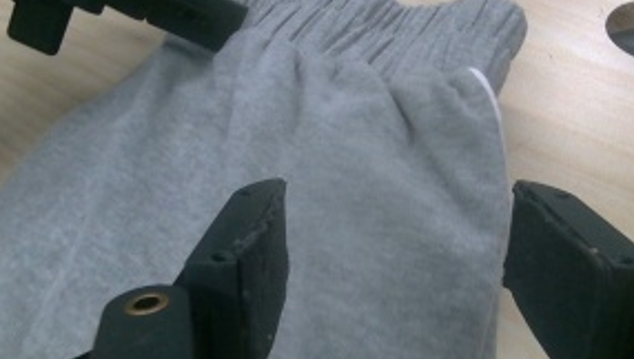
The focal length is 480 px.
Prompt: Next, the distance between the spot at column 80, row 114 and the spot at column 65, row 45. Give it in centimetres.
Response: 8.3 cm

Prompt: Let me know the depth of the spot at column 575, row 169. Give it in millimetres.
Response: 184 mm

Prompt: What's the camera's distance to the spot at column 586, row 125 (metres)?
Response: 0.195 m

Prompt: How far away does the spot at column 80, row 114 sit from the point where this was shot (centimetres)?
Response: 23.2 cm

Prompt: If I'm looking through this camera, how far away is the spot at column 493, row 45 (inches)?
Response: 6.8 in

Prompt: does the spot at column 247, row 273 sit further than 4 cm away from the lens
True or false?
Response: true

